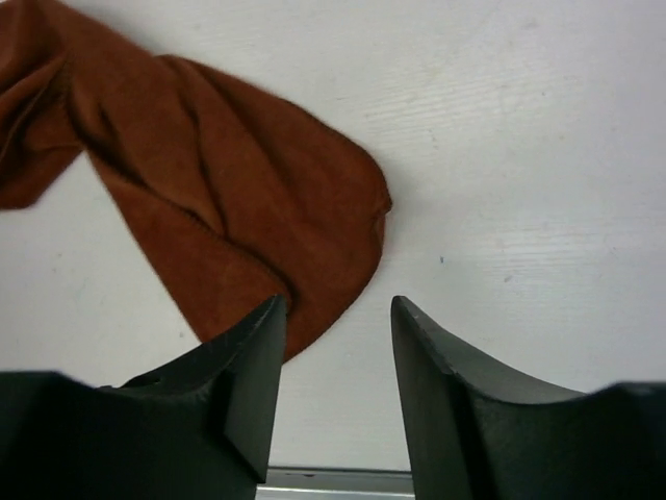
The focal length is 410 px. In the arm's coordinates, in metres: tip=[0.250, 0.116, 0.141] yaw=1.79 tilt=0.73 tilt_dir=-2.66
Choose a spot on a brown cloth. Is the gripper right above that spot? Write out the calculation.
Brown cloth: pixel (248, 202)
Where the gripper would land: (384, 251)
Error right in the picture ≈ -0.092 m
Error up in the picture ≈ 0.032 m
Picture right, in the arm's axes = (cos(yaw), sin(yaw)) = (cos(1.79), sin(1.79)) = (-0.217, 0.976)
Picture up, in the arm's axes = (-sin(yaw), cos(yaw)) = (-0.976, -0.217)
Move = error right × picture right + error up × picture up = -0.092 × (-0.217, 0.976) + 0.032 × (-0.976, -0.217) = (-0.011, -0.097) m
Goal = tip + move = (0.250, 0.116) + (-0.011, -0.097) = (0.239, 0.019) m
Length of the move = √((-0.011)² + (-0.097)²) = 0.098 m
Lined up (within 0.02 m)? 0.098 ≥ 0.02, so no
